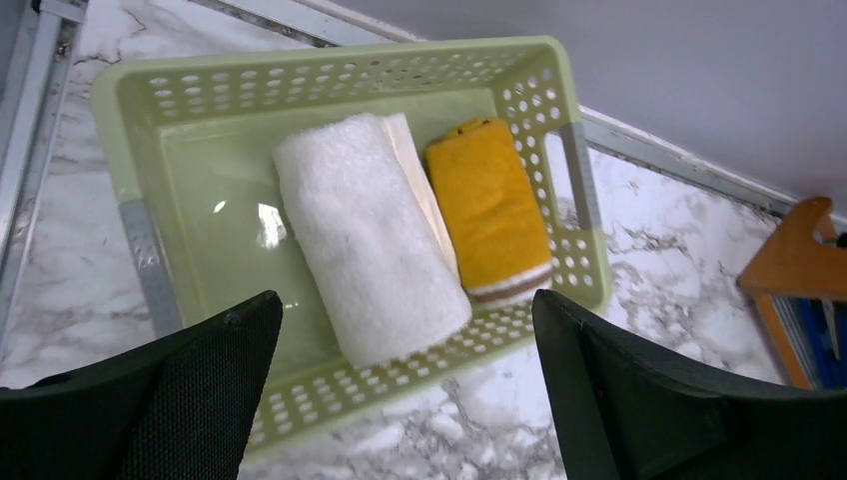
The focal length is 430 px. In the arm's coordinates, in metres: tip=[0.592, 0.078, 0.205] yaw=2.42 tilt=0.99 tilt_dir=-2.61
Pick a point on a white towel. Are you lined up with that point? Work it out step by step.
White towel: at (365, 261)
Spot straight below the gripper: (317, 282)
Error right in the picture ≈ 0.025 m
Error up in the picture ≈ 0.014 m
Picture right, in the arm's axes = (cos(yaw), sin(yaw)) = (cos(2.42), sin(2.42)) = (-0.751, 0.661)
Picture up, in the arm's axes = (-sin(yaw), cos(yaw)) = (-0.661, -0.751)
Move = error right · picture right + error up · picture up = 0.025 · (-0.751, 0.661) + 0.014 · (-0.661, -0.751) = (-0.028, 0.006) m
Target = tip + move = (0.592, 0.078) + (-0.028, 0.006) = (0.564, 0.084) m
Distance to move = √((-0.028)² + 0.006²) = 0.029 m
Lined up (within 0.02 m)? 0.029 ≥ 0.02, so no
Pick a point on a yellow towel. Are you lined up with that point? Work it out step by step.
Yellow towel: at (488, 214)
Spot straight below the gripper: (317, 282)
Error right in the picture ≈ 0.123 m
Error up in the picture ≈ 0.048 m
Picture right, in the arm's axes = (cos(yaw), sin(yaw)) = (cos(2.42), sin(2.42)) = (-0.751, 0.661)
Picture up, in the arm's axes = (-sin(yaw), cos(yaw)) = (-0.661, -0.751)
Move = error right · picture right + error up · picture up = 0.123 · (-0.751, 0.661) + 0.048 · (-0.661, -0.751) = (-0.124, 0.045) m
Target = tip + move = (0.592, 0.078) + (-0.124, 0.045) = (0.468, 0.123) m
Distance to move = √((-0.124)² + 0.045²) = 0.132 m
Lined up (within 0.02 m)? 0.132 ≥ 0.02, so no
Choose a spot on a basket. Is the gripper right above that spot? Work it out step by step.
Basket: at (300, 70)
Spot straight below the gripper: (317, 282)
Error right in the picture ≈ -0.017 m
Error up in the picture ≈ 0.125 m
Picture right, in the arm's axes = (cos(yaw), sin(yaw)) = (cos(2.42), sin(2.42)) = (-0.751, 0.661)
Picture up, in the arm's axes = (-sin(yaw), cos(yaw)) = (-0.661, -0.751)
Move = error right · picture right + error up · picture up = -0.017 · (-0.751, 0.661) + 0.125 · (-0.661, -0.751) = (-0.070, -0.105) m
Target = tip + move = (0.592, 0.078) + (-0.070, -0.105) = (0.522, -0.027) m
Distance to move = √((-0.070)² + (-0.105)²) = 0.126 m
Lined up (within 0.02 m)? 0.126 ≥ 0.02, so no
